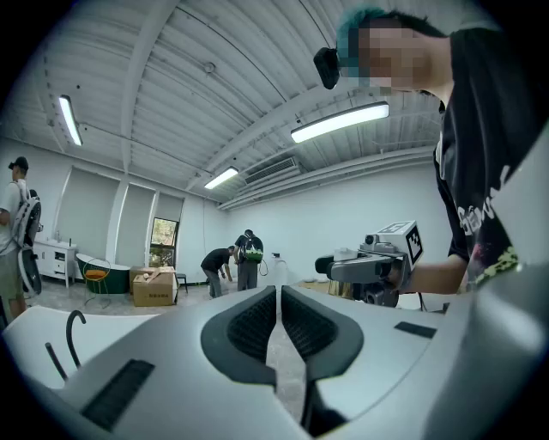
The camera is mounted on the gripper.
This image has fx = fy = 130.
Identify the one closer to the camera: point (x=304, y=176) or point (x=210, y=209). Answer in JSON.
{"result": "point (x=304, y=176)"}

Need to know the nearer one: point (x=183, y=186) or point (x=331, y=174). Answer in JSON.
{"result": "point (x=331, y=174)"}

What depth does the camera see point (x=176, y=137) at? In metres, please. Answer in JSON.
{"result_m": 1.81}

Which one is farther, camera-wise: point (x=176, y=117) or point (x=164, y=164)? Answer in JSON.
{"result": "point (x=164, y=164)"}

